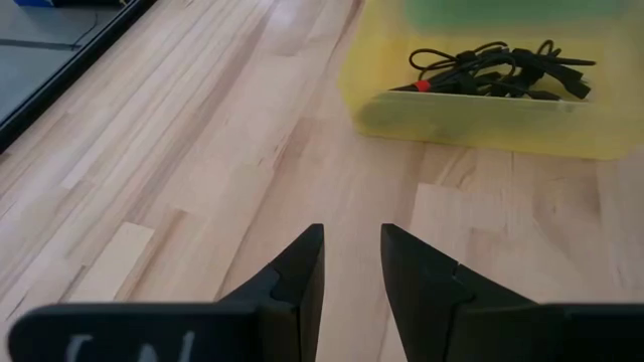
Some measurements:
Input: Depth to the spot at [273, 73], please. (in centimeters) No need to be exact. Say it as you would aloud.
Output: forty-two centimetres
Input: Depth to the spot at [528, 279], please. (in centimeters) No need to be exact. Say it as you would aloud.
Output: twenty-four centimetres
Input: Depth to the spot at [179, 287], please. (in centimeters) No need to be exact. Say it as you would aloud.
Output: twenty-eight centimetres
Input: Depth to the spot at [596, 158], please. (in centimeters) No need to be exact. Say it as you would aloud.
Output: twenty-seven centimetres
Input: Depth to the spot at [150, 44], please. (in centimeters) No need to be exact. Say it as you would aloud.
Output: fifty-two centimetres
